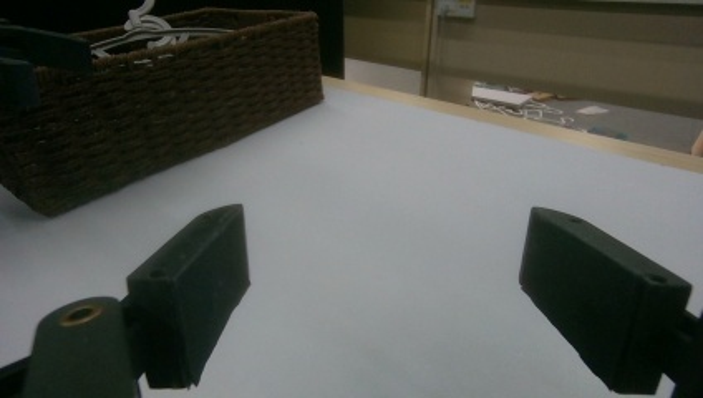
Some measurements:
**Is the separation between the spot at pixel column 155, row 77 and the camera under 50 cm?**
Yes

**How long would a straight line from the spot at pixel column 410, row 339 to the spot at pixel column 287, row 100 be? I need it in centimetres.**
37.0 cm

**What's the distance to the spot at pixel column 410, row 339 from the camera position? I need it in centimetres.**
21.2 cm

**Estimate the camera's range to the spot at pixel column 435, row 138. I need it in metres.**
0.427 m

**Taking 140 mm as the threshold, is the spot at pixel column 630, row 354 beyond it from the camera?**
No

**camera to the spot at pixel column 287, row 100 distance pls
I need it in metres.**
0.486 m

